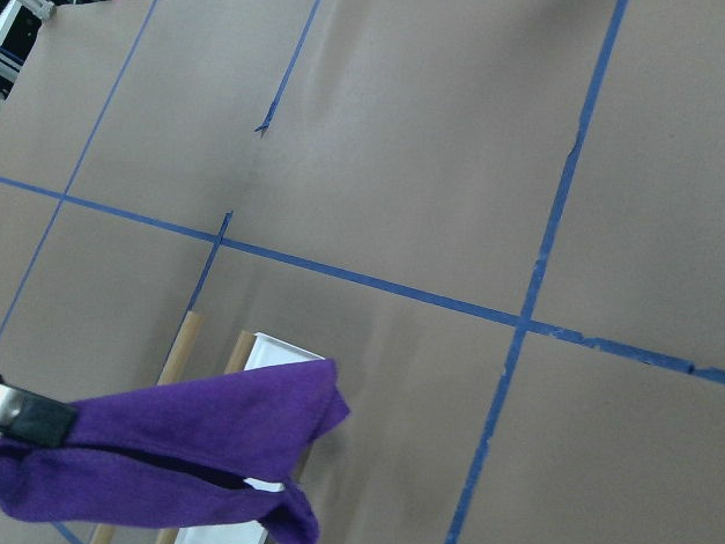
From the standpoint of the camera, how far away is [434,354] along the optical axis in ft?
1.634

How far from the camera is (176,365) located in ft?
1.539

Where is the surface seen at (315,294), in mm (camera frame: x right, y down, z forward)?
(-52, 25, 588)

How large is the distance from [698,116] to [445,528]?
0.404 meters

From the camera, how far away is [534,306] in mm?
466

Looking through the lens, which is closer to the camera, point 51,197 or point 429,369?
point 429,369

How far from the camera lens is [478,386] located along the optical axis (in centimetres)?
46.9

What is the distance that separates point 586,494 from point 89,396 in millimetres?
628

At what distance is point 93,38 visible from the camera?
104.7 centimetres

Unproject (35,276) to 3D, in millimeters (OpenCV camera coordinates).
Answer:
(-543, 7, 887)

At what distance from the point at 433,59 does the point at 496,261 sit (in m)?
0.259

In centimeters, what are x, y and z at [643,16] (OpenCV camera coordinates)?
(26.2, -23.8, 49.6)

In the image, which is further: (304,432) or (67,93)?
(67,93)

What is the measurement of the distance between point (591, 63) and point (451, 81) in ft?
0.468

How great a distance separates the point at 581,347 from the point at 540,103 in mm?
242

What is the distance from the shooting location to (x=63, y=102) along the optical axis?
40.49 inches

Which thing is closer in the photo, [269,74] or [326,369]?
[326,369]

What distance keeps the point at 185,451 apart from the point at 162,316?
0.364 meters

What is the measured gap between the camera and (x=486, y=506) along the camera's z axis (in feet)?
1.431

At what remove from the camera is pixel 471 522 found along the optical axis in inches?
17.24

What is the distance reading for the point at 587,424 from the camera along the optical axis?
1.371 feet

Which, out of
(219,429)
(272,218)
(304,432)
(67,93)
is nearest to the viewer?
(219,429)

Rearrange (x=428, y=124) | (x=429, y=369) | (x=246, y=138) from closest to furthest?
(x=429, y=369), (x=428, y=124), (x=246, y=138)
